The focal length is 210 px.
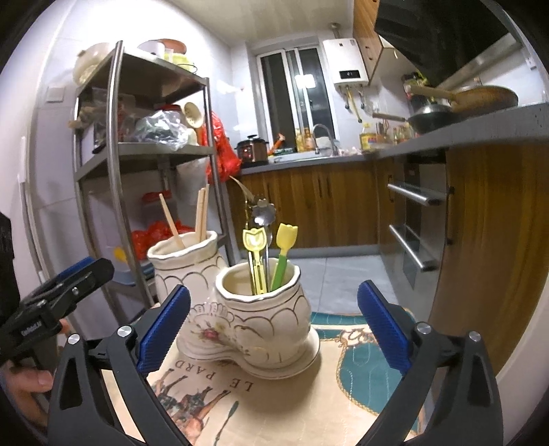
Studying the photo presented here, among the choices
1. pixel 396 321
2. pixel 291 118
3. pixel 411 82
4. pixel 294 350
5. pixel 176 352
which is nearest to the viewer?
pixel 396 321

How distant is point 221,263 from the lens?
0.705 ft

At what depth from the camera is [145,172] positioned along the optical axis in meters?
0.927

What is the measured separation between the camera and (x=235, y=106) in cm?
194.6

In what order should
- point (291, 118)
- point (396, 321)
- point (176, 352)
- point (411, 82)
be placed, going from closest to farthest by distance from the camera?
point (396, 321) → point (176, 352) → point (411, 82) → point (291, 118)

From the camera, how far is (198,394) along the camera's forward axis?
0.551 ft

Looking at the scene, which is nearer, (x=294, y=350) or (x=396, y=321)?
(x=396, y=321)

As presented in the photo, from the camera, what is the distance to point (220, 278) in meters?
0.196

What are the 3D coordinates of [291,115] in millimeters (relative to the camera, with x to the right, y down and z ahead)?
(181, -1222, 2081)

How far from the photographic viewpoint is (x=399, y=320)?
73 mm

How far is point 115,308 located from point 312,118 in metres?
2.315

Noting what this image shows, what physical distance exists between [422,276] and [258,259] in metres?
0.692

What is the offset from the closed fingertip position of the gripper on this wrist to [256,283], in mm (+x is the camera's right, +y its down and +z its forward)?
(-20, 20, 79)

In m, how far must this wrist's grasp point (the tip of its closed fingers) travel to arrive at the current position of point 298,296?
0.062

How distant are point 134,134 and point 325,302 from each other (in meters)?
1.214

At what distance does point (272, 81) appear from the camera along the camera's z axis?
2.014m

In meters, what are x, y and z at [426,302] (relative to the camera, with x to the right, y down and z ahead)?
(0.516, 0.257, 0.549)

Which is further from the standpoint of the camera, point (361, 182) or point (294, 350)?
point (361, 182)

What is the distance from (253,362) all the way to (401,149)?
2.723 ft

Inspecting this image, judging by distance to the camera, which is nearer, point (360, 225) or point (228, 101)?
point (360, 225)

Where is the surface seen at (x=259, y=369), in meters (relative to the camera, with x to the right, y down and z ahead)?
(-0.016, 0.147, 0.183)

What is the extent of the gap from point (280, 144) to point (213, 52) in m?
1.262

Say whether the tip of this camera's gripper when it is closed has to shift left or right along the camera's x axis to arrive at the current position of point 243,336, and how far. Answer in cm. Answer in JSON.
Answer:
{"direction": "left", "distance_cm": 2.8}

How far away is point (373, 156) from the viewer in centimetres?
124.9

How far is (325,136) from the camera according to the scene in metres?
1.947

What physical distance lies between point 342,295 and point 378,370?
1052 millimetres

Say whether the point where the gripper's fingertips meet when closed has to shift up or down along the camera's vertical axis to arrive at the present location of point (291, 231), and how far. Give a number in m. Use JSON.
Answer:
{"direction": "up", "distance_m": 0.032}
